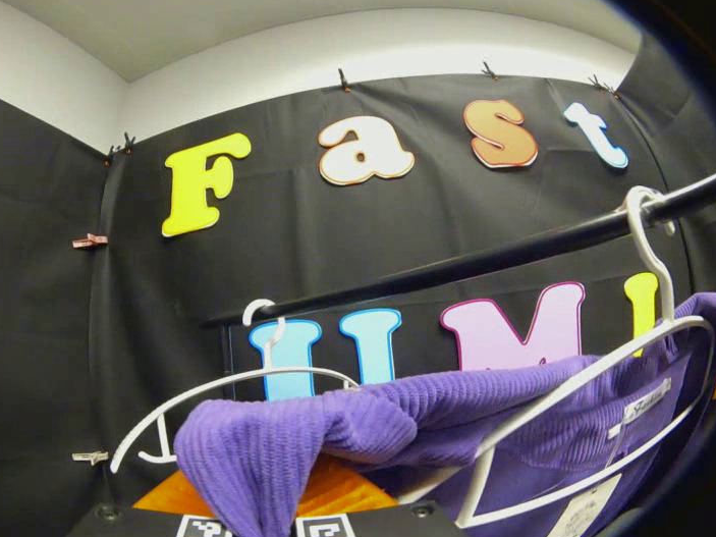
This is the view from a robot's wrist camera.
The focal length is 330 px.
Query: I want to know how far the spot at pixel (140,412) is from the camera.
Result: Depth: 62.1 centimetres.
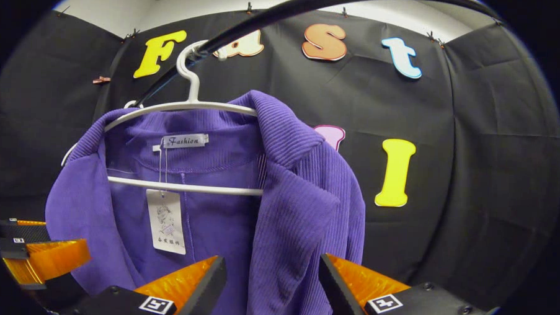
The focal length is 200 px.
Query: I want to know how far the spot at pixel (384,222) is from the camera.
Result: Depth: 65.2 centimetres.
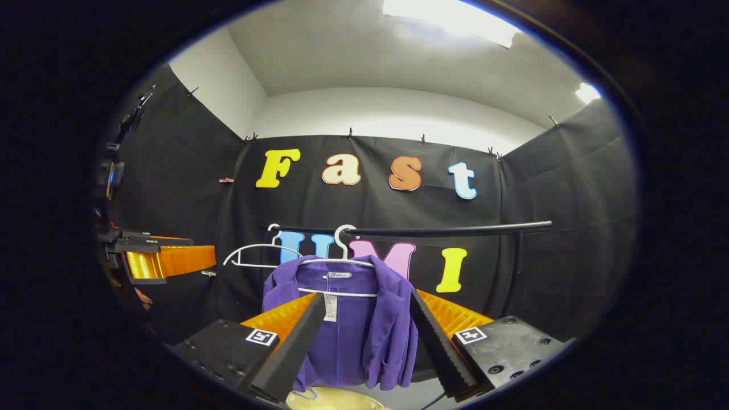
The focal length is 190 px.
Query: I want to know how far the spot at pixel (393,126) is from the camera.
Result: Depth: 156.0 centimetres.
